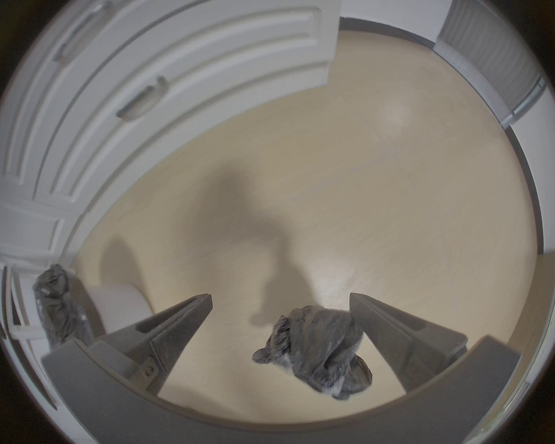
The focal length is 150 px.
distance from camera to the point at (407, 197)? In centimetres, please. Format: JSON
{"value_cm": 24.8}
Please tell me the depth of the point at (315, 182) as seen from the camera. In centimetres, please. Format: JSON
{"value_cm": 26.8}
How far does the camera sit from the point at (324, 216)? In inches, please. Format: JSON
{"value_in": 10.1}
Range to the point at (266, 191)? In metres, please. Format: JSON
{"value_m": 0.272}
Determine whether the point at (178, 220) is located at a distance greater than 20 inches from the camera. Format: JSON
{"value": false}
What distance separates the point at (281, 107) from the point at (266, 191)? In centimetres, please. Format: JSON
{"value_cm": 22.4}
